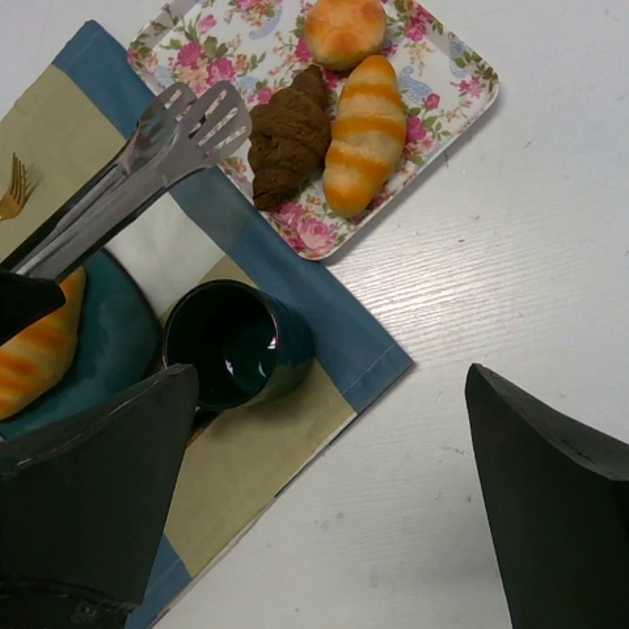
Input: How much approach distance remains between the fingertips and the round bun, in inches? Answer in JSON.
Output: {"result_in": 14.1}
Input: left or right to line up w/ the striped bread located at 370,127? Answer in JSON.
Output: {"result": "right"}
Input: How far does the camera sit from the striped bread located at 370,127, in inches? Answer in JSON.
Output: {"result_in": 15.4}
